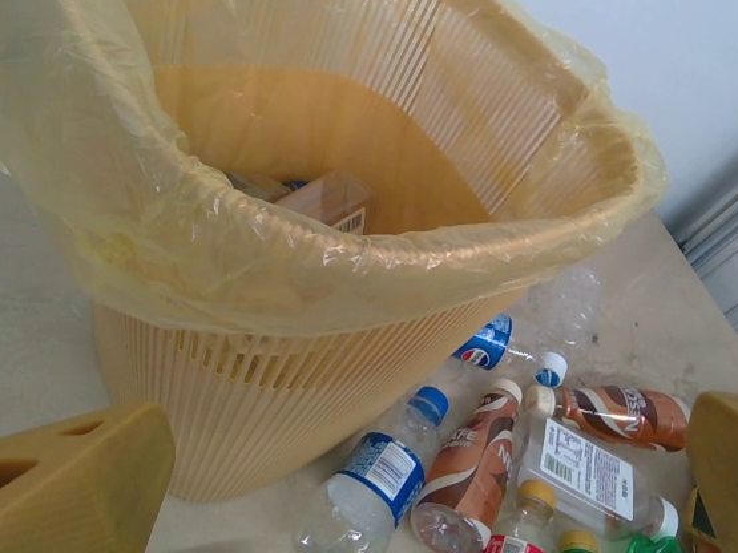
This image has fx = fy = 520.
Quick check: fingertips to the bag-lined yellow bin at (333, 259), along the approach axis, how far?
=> Approximately 1.9 inches
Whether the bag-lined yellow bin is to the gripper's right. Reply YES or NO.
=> NO
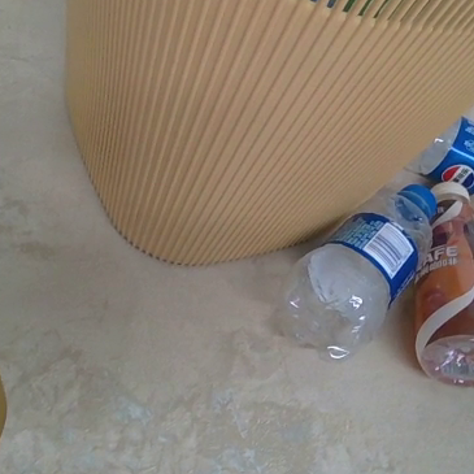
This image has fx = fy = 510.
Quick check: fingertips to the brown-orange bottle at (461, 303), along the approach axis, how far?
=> Approximately 6.8 inches
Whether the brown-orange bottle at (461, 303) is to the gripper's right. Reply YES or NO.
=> YES
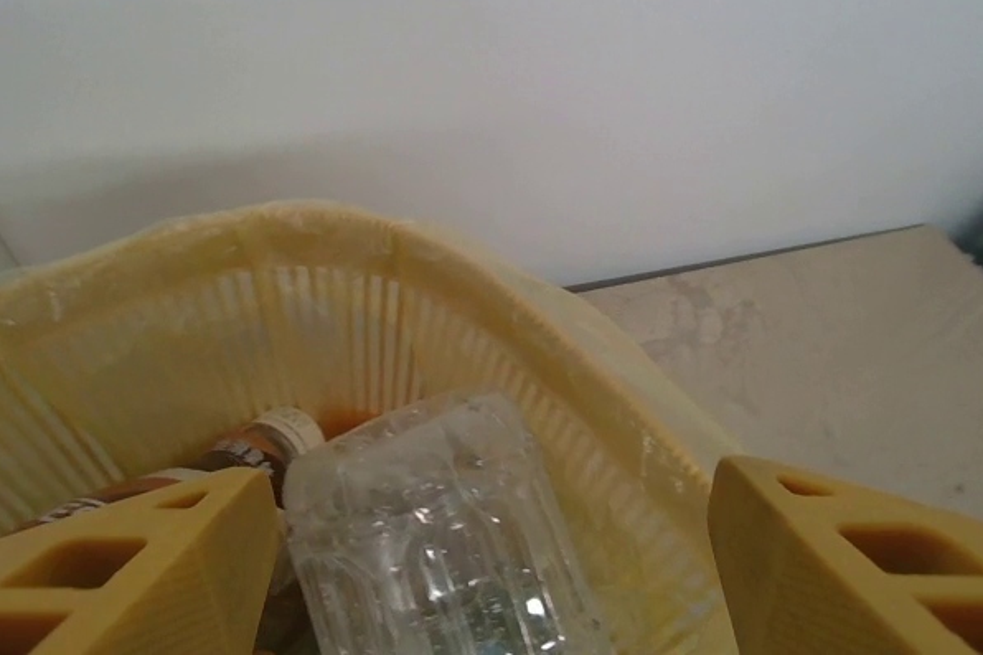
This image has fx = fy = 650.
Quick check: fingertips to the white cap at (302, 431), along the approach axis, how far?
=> Approximately 4.7 inches
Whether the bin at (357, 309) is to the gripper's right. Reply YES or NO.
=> NO
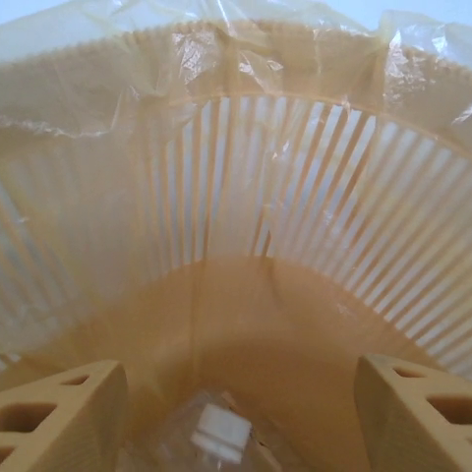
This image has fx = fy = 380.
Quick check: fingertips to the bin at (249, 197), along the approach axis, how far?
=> Approximately 2.7 inches
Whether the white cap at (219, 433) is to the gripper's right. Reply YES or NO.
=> NO
